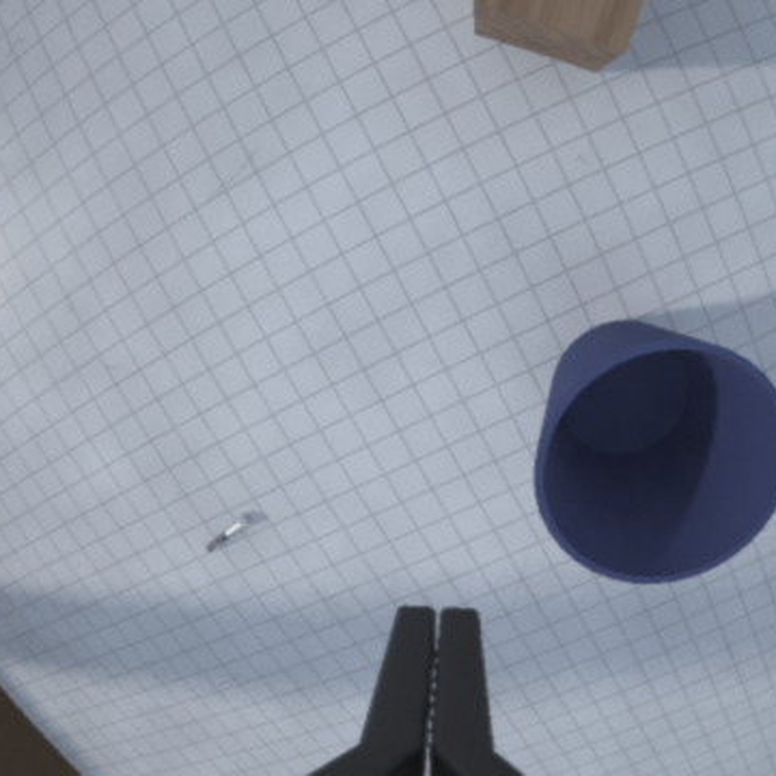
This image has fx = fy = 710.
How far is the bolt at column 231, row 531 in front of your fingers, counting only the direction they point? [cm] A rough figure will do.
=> 18
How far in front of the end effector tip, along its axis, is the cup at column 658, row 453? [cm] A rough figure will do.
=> 18
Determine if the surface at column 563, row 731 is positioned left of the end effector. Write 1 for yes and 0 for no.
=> 0
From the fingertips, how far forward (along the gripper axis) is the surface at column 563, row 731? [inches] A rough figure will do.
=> 7
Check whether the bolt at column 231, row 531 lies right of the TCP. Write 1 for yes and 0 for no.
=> 0
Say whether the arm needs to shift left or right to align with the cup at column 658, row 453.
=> right
